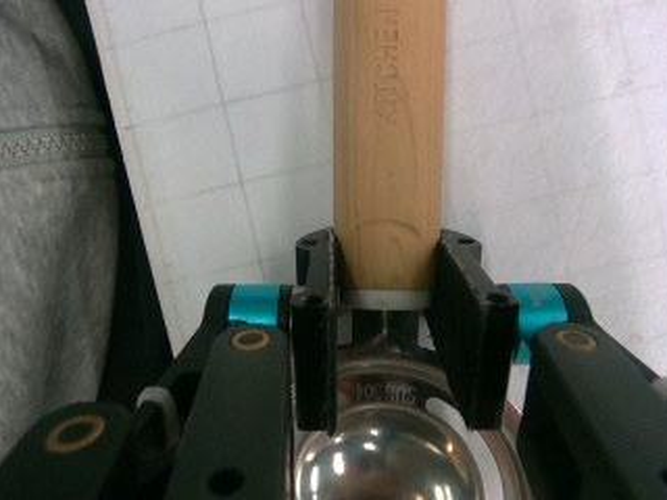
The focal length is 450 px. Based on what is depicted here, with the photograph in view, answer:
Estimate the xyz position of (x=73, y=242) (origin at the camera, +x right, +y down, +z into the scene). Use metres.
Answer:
(-0.104, -0.003, 0.182)

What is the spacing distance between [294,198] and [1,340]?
13.5cm

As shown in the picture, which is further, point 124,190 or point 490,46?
point 124,190

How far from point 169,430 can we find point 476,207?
0.08m

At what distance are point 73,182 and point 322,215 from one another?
116 mm

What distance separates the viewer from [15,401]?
0.17 metres

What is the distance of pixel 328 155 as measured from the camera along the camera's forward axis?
0.11 metres

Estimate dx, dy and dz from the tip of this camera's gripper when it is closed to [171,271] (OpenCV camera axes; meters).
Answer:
(-0.050, -0.001, 0.001)

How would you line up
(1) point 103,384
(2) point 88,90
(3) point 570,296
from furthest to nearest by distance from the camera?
(1) point 103,384, (2) point 88,90, (3) point 570,296

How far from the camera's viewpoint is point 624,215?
0.350 ft

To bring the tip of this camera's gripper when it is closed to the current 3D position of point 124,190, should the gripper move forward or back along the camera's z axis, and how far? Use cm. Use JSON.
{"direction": "forward", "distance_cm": 8.4}

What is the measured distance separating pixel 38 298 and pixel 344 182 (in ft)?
0.48

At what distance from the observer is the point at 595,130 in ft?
0.35

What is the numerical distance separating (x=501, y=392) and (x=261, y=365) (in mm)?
39

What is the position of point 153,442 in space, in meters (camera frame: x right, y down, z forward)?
(-0.024, 0.026, 0.060)

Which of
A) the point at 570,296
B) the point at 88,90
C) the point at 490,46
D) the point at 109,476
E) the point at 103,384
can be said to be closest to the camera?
the point at 109,476

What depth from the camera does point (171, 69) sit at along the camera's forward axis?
0.11m

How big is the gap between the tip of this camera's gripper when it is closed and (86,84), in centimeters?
14.4

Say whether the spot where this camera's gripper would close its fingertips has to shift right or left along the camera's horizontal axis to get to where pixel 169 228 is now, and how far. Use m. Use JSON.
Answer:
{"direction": "left", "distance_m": 0.050}

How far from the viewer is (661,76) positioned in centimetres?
10.5

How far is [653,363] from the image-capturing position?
10.8 centimetres

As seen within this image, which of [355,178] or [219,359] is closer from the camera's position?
[219,359]

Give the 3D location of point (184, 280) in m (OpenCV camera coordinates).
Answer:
(-0.037, 0.008, 0.113)

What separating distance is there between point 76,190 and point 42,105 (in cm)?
3.2

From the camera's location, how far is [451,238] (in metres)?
0.09

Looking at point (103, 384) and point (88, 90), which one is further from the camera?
point (103, 384)

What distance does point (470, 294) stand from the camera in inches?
2.86
